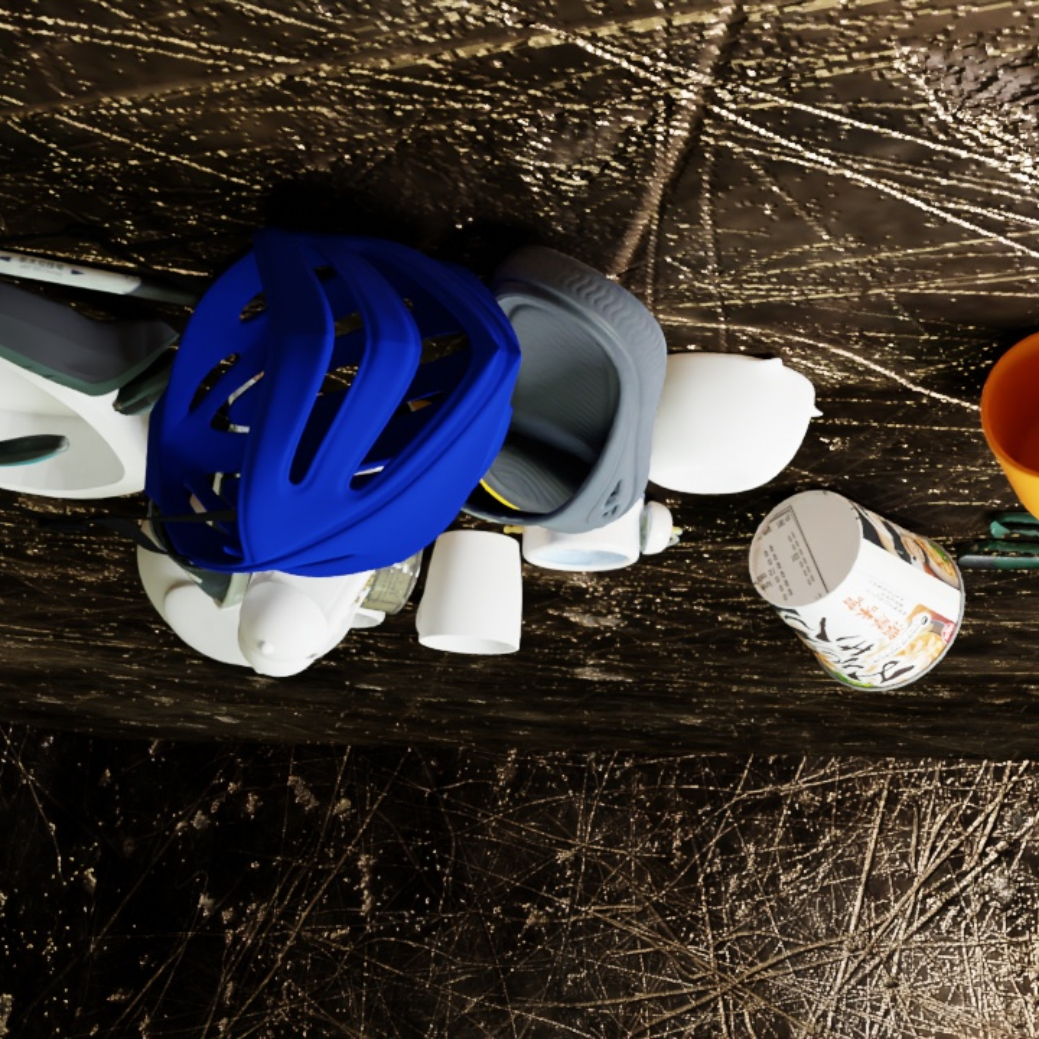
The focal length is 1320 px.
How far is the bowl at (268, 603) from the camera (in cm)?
101.8
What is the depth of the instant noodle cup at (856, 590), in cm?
92.9
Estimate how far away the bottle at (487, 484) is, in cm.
80.3
